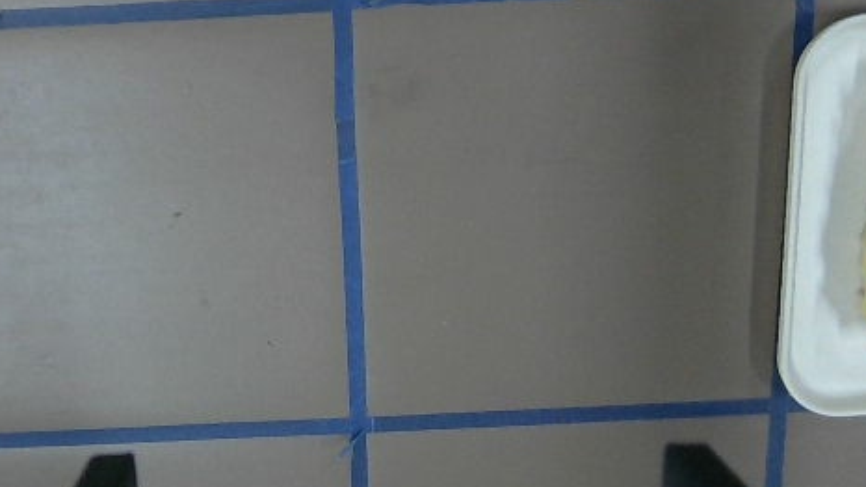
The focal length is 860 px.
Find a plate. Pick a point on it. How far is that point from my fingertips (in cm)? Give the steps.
Where the fingertips would meet: pixel (394, 469), depth ~ 16.0 cm
Plate: pixel (837, 370), depth ~ 48.0 cm
Forward = object depth - fingertip depth = 48.0 - 16.0 = 32.0 cm
Right of the fingertips ~ 27.0 cm
Down from the fingertips ~ 6.1 cm
Total distance = sqrt(forward**2 + right**2 + down**2) = sqrt(32.0**2 + 27.0**2 + 6.1**2) = 42.3 cm
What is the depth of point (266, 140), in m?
0.459
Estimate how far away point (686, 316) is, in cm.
47.7
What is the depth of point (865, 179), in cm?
45.8
